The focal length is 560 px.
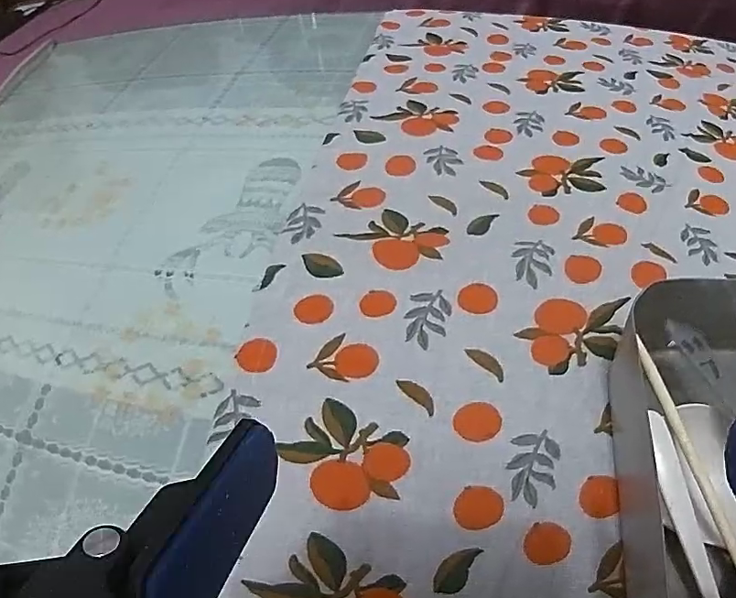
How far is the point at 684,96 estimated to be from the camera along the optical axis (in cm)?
42.5

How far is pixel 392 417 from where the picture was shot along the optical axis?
260mm

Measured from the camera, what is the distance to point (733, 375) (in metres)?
0.240

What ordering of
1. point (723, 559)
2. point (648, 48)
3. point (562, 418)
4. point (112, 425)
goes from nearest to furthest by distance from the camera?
point (723, 559) < point (562, 418) < point (112, 425) < point (648, 48)

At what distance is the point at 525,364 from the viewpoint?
26.9 centimetres

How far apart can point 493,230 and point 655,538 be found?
21.2 centimetres

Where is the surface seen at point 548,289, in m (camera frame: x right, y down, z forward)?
(0.099, -0.005, 0.297)

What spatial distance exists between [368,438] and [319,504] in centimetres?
3.9

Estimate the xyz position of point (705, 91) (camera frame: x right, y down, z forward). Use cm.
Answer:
(30.7, -19.6, 43.0)

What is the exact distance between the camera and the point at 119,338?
0.317m

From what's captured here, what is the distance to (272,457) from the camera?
120mm

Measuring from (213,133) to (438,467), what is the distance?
337mm

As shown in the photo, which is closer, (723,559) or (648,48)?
(723,559)

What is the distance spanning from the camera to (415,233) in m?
0.338

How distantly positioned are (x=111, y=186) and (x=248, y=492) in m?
0.386

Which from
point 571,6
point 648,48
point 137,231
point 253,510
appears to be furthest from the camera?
point 571,6

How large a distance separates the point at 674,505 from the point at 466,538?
8.5cm

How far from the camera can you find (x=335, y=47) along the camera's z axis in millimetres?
530

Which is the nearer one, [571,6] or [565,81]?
[565,81]

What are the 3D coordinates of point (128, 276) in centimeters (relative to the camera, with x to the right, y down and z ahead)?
(-16.0, -1.3, 35.0)

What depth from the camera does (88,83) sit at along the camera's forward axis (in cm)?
56.2

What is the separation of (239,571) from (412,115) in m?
0.345
